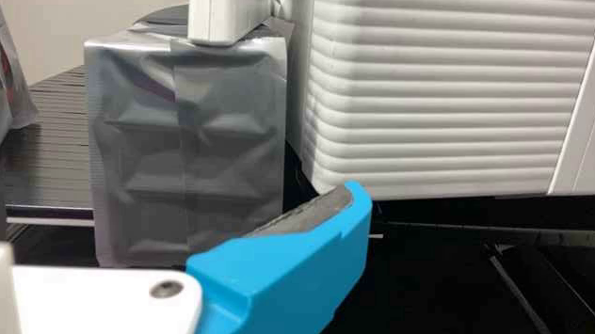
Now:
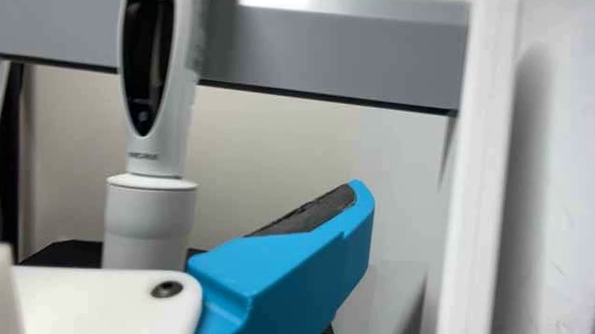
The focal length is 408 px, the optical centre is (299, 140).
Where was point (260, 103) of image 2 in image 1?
out of view
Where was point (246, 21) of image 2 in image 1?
out of view
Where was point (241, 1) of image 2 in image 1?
out of view
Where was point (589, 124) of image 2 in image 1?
out of view
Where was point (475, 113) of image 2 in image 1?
out of view
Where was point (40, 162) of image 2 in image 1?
out of view
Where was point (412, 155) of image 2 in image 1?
out of view
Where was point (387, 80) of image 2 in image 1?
out of view
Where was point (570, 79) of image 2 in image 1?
out of view
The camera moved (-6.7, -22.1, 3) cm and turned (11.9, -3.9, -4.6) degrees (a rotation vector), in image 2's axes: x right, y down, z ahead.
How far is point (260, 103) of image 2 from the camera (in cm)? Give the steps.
In image 1: out of view, so can't triangulate
Estimated depth ≈ 85.0 cm
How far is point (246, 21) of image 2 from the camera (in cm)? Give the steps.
In image 1: out of view, so can't triangulate
Estimated depth ≈ 19.6 cm
